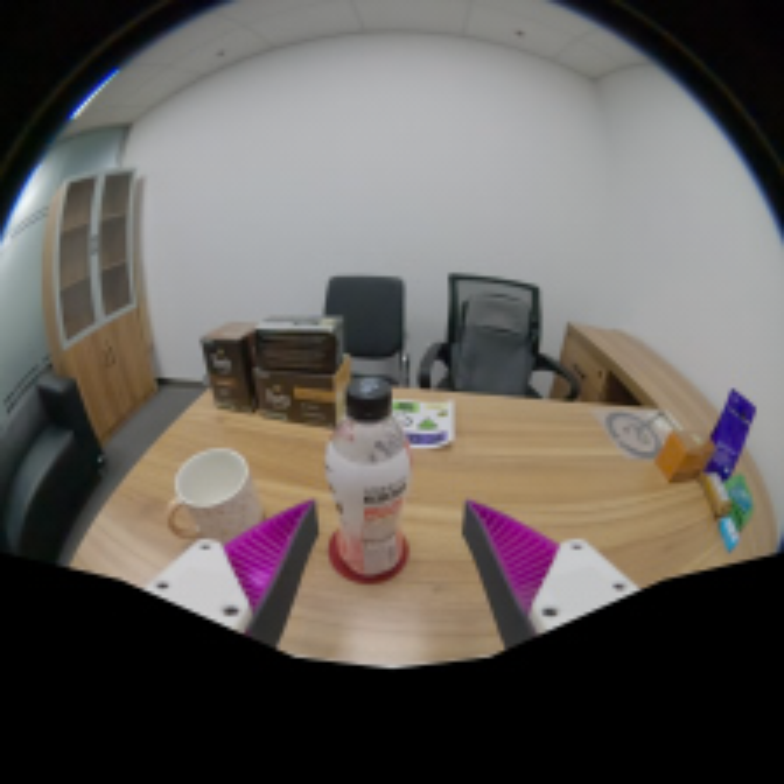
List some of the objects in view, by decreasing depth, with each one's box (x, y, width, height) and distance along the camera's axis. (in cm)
- black chair: [326, 276, 84, 109]; 137.6 cm
- black chair: [416, 273, 165, 126]; 112.6 cm
- wooden cabinet: [550, 326, 94, 80]; 95.7 cm
- dark brown box: [252, 354, 98, 73]; 48.4 cm
- dark brown box: [200, 322, 56, 91]; 46.6 cm
- dark brown box: [256, 315, 87, 59]; 44.5 cm
- white mug: [168, 448, 94, 94]; 31.5 cm
- plastic bottle: [326, 378, 84, 200]; 18.9 cm

